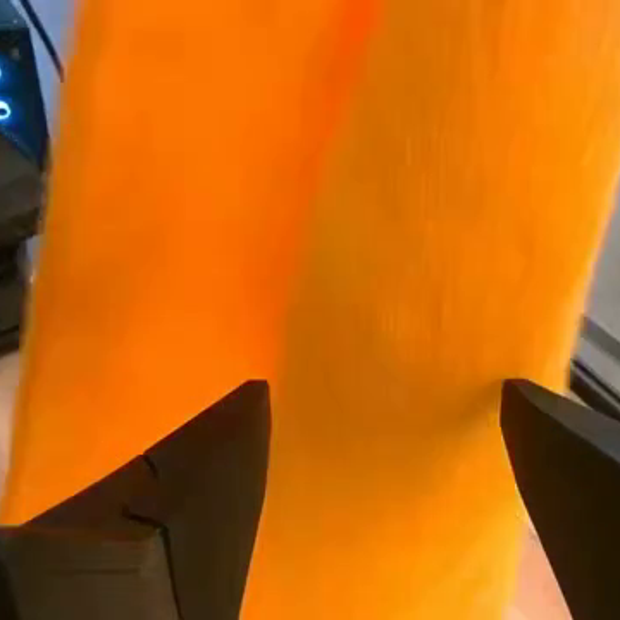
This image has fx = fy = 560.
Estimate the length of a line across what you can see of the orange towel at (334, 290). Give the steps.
True size: about 12.4 cm
Endpoints: (44, 247), (575, 327)
Apparent size = sqrt((575 - 44)^2 + (327 - 247)^2) = 537 px
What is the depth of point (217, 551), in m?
0.073
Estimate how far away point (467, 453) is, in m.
0.117
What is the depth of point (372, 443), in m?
0.117
